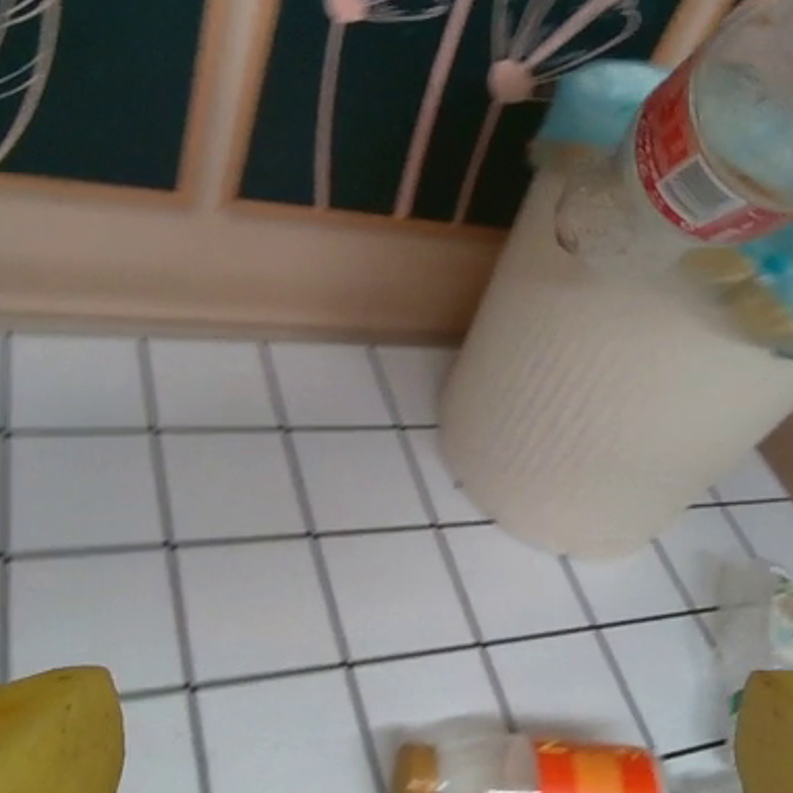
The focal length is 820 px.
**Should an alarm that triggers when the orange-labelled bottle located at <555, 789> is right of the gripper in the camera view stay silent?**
No

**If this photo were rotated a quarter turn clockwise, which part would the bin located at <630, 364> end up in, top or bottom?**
Bottom

